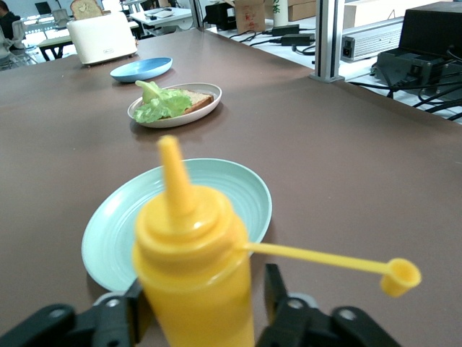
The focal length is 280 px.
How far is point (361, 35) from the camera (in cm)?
69.4
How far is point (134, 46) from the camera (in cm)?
117.4
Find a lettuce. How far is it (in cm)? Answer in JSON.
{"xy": [162, 103], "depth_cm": 52.2}
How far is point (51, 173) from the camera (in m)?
0.459
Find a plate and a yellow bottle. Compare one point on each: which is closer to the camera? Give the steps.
Plate: at (108, 240), depth ≈ 29.4 cm
Yellow bottle: at (191, 263), depth ≈ 9.4 cm
Compare the depths: 9.4 < 29.4
Closer: yellow bottle
